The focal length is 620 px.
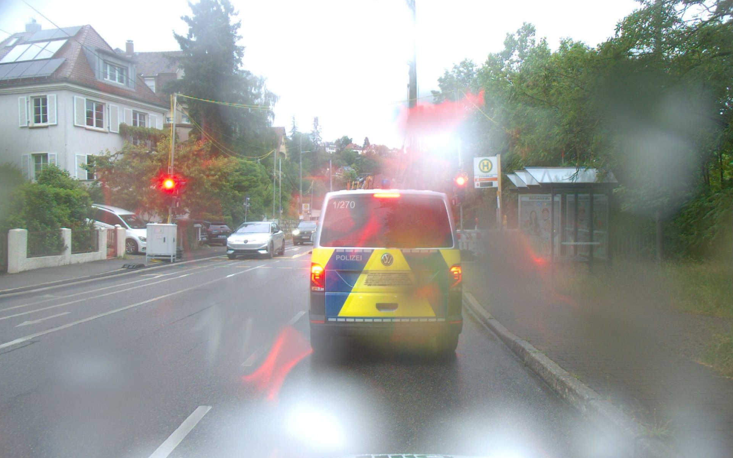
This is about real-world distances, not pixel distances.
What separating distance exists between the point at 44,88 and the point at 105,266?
18.1m

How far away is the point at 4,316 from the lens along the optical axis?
1011 centimetres

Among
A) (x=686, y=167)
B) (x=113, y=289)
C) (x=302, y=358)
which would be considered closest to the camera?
(x=302, y=358)

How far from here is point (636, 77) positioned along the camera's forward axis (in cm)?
1396

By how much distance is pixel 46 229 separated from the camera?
19.0 meters

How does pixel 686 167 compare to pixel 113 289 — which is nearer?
pixel 113 289

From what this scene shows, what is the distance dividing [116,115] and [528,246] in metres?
27.9

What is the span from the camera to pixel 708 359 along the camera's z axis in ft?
21.1

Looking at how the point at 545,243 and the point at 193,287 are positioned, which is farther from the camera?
the point at 545,243

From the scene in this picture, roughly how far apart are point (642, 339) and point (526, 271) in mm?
9899

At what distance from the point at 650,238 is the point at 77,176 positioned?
29.1 meters

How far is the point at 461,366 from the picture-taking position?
697cm

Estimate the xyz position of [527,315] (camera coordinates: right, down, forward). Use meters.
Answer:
(2.62, 1.34, 10.02)

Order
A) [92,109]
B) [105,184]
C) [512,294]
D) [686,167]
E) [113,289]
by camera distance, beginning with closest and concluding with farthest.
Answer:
[512,294], [113,289], [686,167], [105,184], [92,109]

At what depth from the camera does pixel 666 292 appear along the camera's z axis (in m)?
11.1

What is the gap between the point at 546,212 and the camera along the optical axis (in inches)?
747

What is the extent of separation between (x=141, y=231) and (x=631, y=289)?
69.1ft

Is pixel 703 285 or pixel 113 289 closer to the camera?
pixel 703 285

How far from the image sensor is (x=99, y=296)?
1264 cm

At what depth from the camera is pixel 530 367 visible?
693 centimetres

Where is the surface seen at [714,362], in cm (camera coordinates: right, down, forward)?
(359, 131, 634)

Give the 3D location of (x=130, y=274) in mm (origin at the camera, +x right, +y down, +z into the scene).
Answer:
(-7024, 1276, 18464)

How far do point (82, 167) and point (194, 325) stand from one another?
28.9 m
